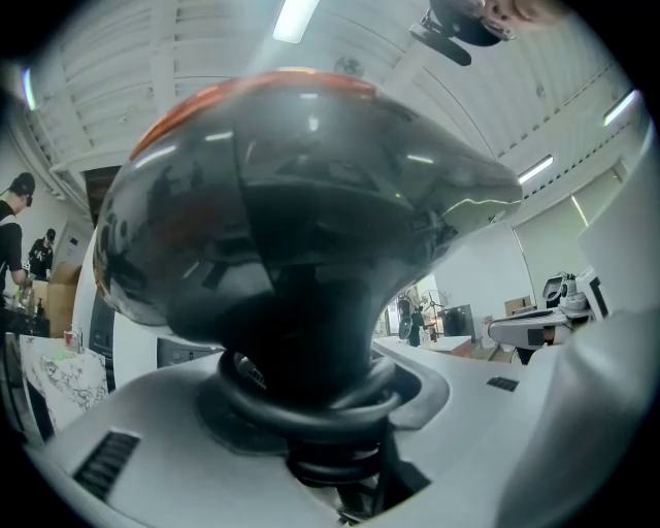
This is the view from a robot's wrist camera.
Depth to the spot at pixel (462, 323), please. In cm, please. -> Roughly 283.3cm.
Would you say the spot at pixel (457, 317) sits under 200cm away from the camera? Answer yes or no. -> No.
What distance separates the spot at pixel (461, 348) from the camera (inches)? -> That's 48.7in.
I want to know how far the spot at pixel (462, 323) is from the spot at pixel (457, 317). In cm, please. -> Roughly 19.3cm in a straight line.
